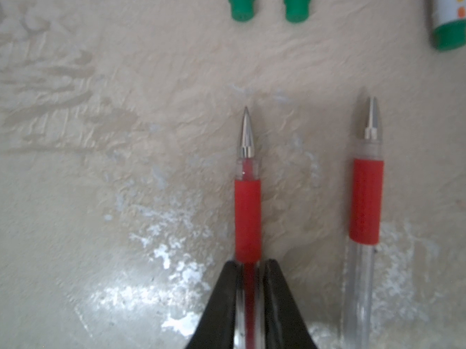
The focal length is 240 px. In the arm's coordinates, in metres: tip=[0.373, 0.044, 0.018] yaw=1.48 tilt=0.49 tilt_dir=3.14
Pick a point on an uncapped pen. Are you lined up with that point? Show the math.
Uncapped pen: at (248, 219)
Where the gripper would land: (252, 278)
Gap right in the image: about -0.001 m
Gap up in the image: about 0.023 m
Image right, in the arm's axes = (cos(yaw), sin(yaw)) = (cos(1.48), sin(1.48)) = (0.091, 0.996)
Image up, in the arm's axes = (-sin(yaw), cos(yaw)) = (-0.996, 0.091)
Move = gap right * image right + gap up * image up = -0.001 * (0.091, 0.996) + 0.023 * (-0.996, 0.091) = (-0.023, 0.001) m
Goal = tip + move = (0.373, 0.044) + (-0.023, 0.001) = (0.350, 0.045) m
Distance to move = sqrt((-0.023)^2 + 0.001^2) = 0.023 m
Lined up (within 0.02 m)? 0.023 >= 0.02, so no
